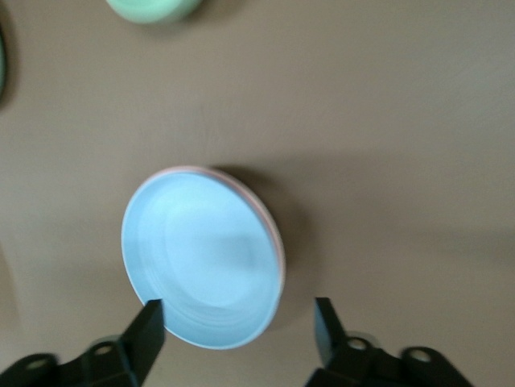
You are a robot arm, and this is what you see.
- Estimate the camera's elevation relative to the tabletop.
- 11.6 inches
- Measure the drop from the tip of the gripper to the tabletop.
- 6.3 inches
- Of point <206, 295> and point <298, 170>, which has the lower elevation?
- point <298, 170>
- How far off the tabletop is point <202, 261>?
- 0.9 inches
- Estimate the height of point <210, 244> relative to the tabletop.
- 0.9 inches
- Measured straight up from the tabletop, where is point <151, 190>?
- 1.8 inches
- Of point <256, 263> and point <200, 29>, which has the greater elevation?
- point <256, 263>
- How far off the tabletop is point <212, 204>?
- 1.0 inches
